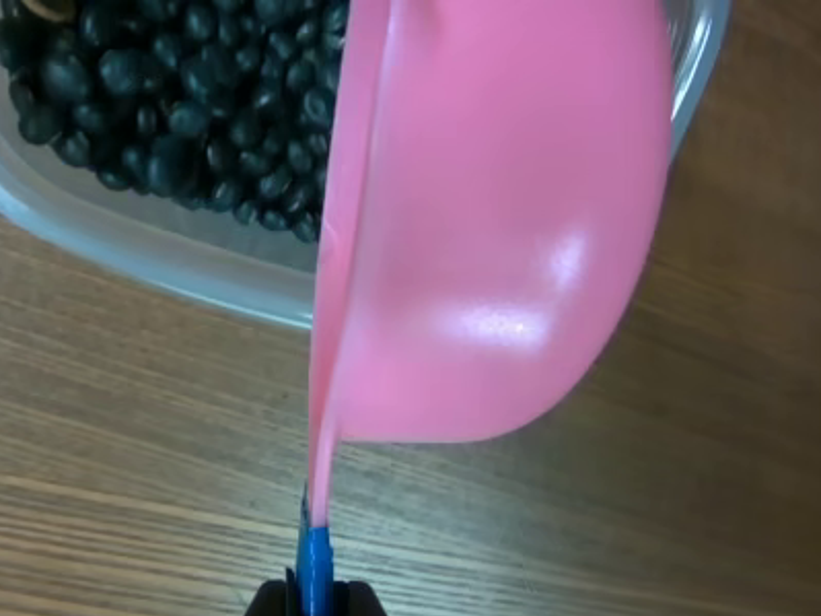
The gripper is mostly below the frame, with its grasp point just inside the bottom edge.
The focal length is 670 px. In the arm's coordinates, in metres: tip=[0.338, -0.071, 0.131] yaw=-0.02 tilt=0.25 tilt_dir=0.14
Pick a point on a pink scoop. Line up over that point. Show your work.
Pink scoop: pixel (490, 229)
Going straight down, the gripper lands at: (216, 316)
Error right in the image ≈ 0.025 m
Error up in the image ≈ 0.053 m
Image right, in the arm's axes = (cos(yaw), sin(yaw)) = (cos(-0.02), sin(-0.02)) = (1.000, -0.020)
Image up, in the arm's axes = (-sin(yaw), cos(yaw)) = (0.020, 1.000)
Move = error right * image right + error up * image up = 0.025 * (1.000, -0.020) + 0.053 * (0.020, 1.000) = (0.026, 0.052) m
Target = tip + move = (0.338, -0.071) + (0.026, 0.052) = (0.364, -0.019) m
Distance to move = sqrt(0.026^2 + 0.052^2) = 0.058 m
Lined up before moving (within 0.02 m)? 0.058 >= 0.02, so no
